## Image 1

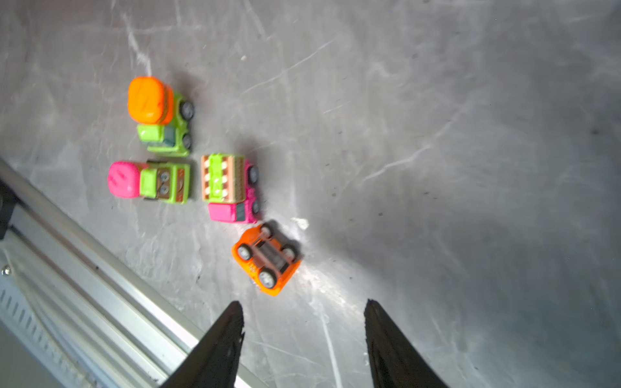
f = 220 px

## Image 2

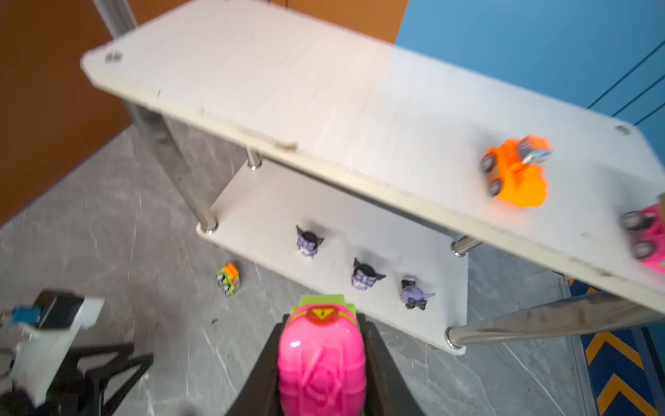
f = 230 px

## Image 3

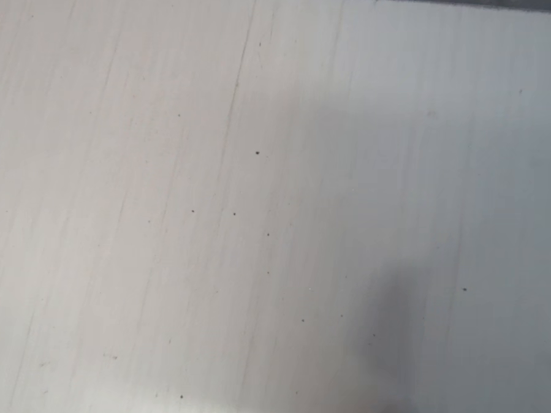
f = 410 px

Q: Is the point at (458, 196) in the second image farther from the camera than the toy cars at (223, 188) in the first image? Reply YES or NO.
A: YES
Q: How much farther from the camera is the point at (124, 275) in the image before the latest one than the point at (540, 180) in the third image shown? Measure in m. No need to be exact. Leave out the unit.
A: 0.29
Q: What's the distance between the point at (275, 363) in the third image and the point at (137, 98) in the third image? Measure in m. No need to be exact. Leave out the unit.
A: 0.11
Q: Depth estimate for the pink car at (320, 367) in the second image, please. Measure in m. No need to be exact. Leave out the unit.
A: 0.06
